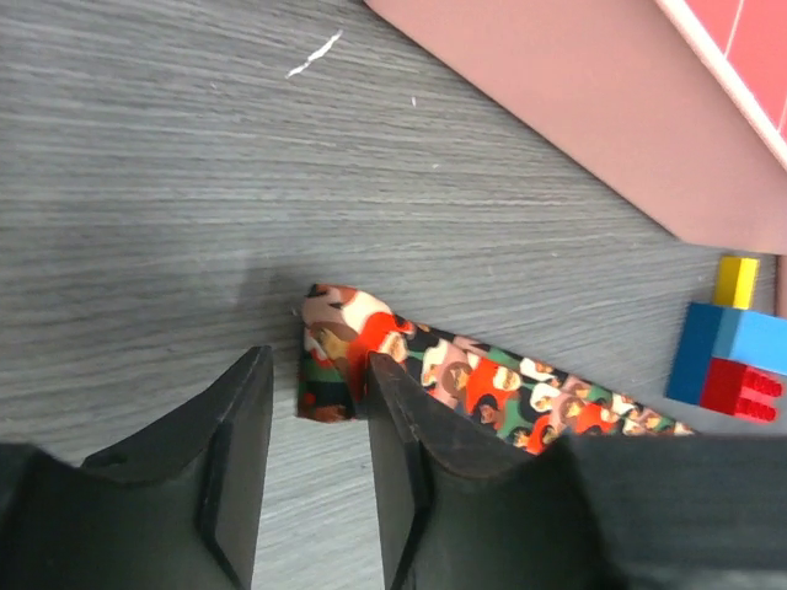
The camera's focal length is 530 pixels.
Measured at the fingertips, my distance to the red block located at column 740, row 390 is 29.3 centimeters.
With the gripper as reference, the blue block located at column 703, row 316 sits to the right.
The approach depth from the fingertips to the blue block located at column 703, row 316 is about 11.8 centimeters.
